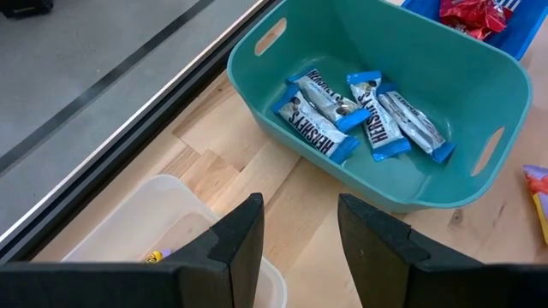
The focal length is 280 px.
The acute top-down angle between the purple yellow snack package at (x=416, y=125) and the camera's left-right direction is 56°.
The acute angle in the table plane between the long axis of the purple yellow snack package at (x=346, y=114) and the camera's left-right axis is 53°.
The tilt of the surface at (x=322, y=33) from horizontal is 79°.
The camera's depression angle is 65°.
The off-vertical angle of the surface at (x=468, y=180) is 10°.
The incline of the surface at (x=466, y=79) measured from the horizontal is 81°.
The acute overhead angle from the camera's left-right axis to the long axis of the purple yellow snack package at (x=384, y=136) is 77°.
